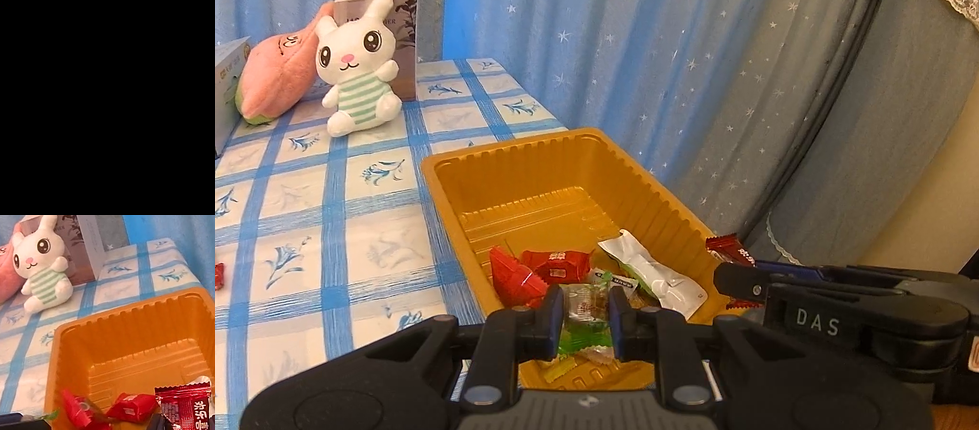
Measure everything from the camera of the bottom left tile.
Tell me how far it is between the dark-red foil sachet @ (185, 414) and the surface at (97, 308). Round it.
About 17 in, straight-line.
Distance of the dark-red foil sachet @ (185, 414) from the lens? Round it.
6 in, roughly.
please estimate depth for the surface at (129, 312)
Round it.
Its depth is about 16 in.
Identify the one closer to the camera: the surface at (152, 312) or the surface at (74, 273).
The surface at (152, 312) sits closer.
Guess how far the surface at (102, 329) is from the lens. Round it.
Estimated at 17 in.
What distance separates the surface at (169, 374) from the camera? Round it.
Close to 15 in.
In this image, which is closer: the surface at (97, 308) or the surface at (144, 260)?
Looks like the surface at (97, 308).
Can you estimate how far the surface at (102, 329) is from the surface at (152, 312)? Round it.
Straight line: 3 in.
